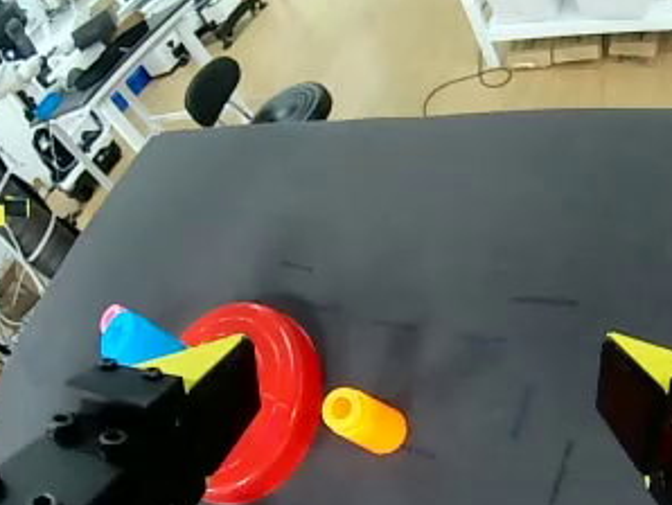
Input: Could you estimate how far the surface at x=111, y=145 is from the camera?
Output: 314.0 cm
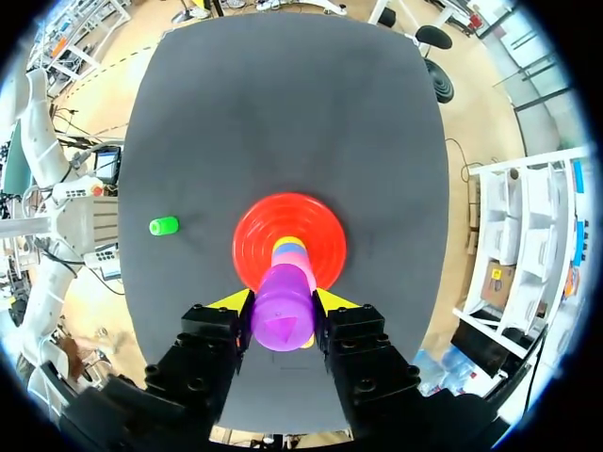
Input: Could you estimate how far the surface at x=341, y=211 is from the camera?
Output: 30.2 cm
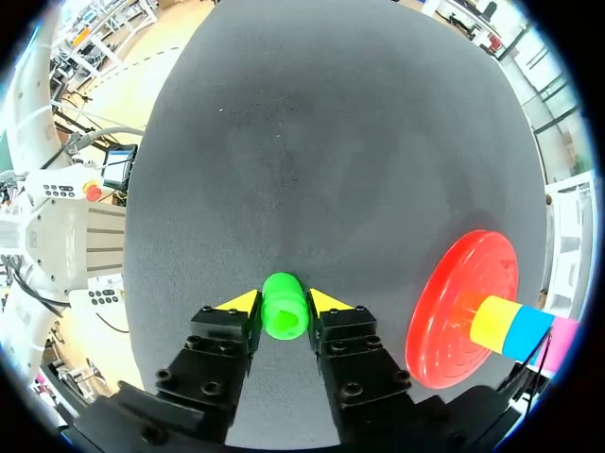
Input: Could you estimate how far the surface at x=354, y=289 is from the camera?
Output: 13.1 cm
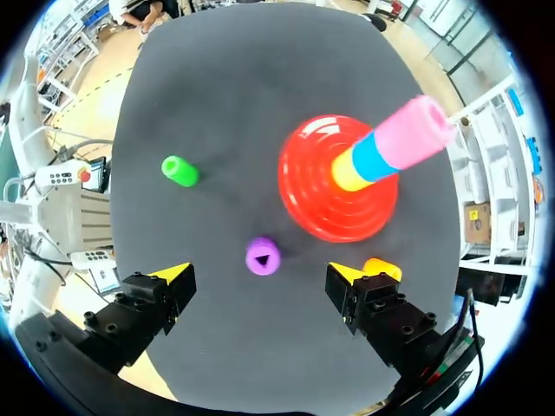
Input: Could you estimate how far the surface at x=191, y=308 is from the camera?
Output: 20.6 cm
